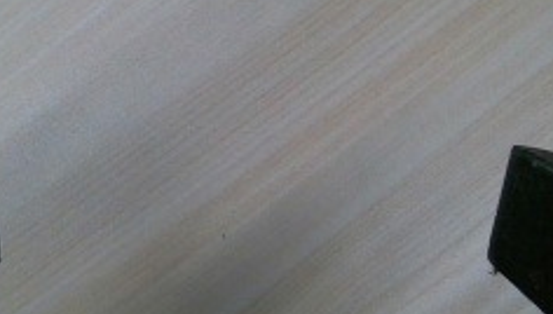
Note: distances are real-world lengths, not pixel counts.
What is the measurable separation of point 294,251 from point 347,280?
0.055ft

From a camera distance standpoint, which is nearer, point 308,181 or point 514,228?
point 514,228

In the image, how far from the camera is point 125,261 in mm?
137

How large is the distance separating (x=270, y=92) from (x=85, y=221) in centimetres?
6.5

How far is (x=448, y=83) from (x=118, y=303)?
0.380 ft

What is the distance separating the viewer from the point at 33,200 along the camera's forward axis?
137mm

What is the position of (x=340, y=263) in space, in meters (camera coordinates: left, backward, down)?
(-0.017, -0.146, 0.030)

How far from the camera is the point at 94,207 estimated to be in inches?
5.46

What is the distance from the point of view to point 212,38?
0.153 m

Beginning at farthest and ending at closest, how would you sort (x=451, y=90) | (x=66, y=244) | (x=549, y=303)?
(x=451, y=90)
(x=66, y=244)
(x=549, y=303)

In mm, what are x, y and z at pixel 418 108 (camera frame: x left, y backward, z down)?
(-41, -157, -14)

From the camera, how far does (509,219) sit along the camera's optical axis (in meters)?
0.095

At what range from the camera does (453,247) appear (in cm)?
15.1

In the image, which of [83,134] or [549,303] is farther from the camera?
[83,134]

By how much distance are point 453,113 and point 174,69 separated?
84 mm

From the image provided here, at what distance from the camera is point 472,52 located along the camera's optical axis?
163mm

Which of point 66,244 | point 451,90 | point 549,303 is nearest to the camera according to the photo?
point 549,303

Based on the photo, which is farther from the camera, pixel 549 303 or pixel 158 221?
pixel 158 221

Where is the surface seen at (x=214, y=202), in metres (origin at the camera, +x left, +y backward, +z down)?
(0.018, -0.144, 0.013)

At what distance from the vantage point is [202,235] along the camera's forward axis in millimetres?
141

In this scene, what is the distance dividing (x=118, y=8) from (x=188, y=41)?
0.95 inches

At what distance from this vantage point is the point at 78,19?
0.148 m
